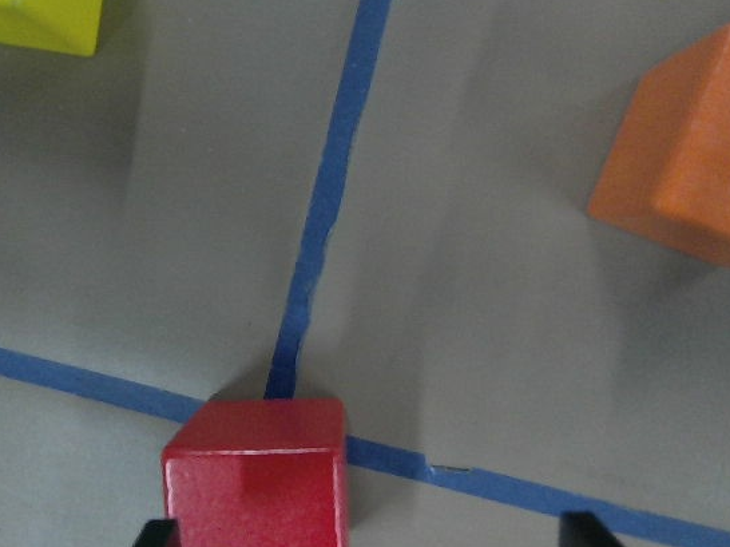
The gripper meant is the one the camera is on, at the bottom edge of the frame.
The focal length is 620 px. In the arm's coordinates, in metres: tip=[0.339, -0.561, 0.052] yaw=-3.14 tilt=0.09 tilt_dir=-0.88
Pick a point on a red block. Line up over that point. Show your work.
Red block: at (257, 520)
Where the gripper would land: (364, 464)
Error right in the picture ≈ -0.029 m
Error up in the picture ≈ -0.001 m
Picture right, in the arm's axes = (cos(yaw), sin(yaw)) = (cos(-3.14), sin(-3.14)) = (-1.000, -0.002)
Picture up, in the arm's axes = (-sin(yaw), cos(yaw)) = (0.002, -1.000)
Move = error right · picture right + error up · picture up = -0.029 · (-1.000, -0.002) + (-0.001) · (0.002, -1.000) = (0.029, 0.001) m
New position = tip + move = (0.339, -0.561) + (0.029, 0.001) = (0.368, -0.560) m
Length of the move = √(0.029² + 0.001²) = 0.029 m
Lined up before the move (within 0.02 m)? 0.029 ≥ 0.02, so no
